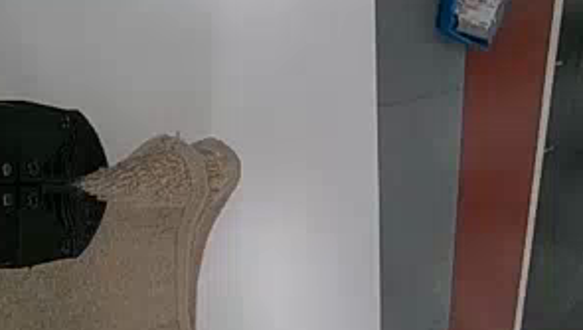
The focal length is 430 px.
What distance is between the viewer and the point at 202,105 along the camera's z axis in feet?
1.032

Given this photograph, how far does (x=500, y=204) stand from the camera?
2527 millimetres

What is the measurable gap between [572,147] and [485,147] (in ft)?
3.804

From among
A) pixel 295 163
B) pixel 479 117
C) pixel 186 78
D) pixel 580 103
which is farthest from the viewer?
pixel 580 103

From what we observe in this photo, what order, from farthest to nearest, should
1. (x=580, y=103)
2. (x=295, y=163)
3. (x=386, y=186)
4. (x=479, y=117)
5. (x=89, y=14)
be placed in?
(x=580, y=103), (x=479, y=117), (x=386, y=186), (x=295, y=163), (x=89, y=14)

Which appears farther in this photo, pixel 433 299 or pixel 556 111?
pixel 556 111

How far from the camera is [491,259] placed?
2585mm

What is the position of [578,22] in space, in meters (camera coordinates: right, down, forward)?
(1.698, -0.845, 2.746)

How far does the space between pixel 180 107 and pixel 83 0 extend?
91 millimetres

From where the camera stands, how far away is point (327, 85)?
0.391 m

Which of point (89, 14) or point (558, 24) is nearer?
point (89, 14)

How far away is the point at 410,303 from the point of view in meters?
2.110

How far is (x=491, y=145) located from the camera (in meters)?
2.339

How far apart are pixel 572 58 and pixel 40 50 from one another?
10.481 ft

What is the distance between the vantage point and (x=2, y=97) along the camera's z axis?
0.231m

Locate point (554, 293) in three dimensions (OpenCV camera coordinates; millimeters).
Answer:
(1977, 977, 3372)

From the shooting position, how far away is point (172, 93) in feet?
0.979

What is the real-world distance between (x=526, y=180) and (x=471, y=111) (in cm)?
84.7

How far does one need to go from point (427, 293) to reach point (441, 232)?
0.321 metres

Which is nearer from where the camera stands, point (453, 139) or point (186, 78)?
point (186, 78)

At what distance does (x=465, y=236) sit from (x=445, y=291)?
0.310 meters

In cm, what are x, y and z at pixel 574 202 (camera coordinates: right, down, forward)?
(203.0, 27.7, 326.5)

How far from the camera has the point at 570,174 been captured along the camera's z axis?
10.196 ft
